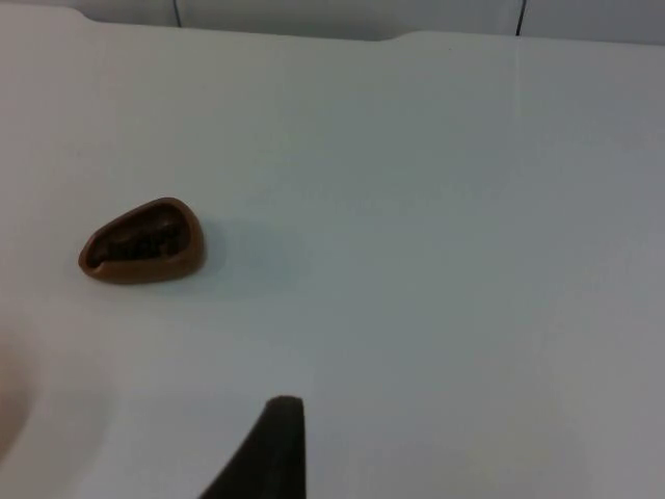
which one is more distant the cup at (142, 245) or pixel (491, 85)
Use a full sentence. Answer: Comparing pixel (491, 85) and the cup at (142, 245), the more distant object is pixel (491, 85).
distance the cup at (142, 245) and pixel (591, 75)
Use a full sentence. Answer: From the cup at (142, 245) to pixel (591, 75) it is 0.480 m.
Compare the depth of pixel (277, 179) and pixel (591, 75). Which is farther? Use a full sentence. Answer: Of pixel (277, 179) and pixel (591, 75), the one sitting further away is pixel (591, 75).
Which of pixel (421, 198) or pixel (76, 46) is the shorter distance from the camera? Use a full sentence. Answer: Between pixel (421, 198) and pixel (76, 46), the one more in the foreground is pixel (421, 198).
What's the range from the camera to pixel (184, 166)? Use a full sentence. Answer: Looking through the camera, pixel (184, 166) is about 0.583 m away.
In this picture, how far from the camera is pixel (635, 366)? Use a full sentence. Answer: The range from the camera to pixel (635, 366) is 0.438 m.
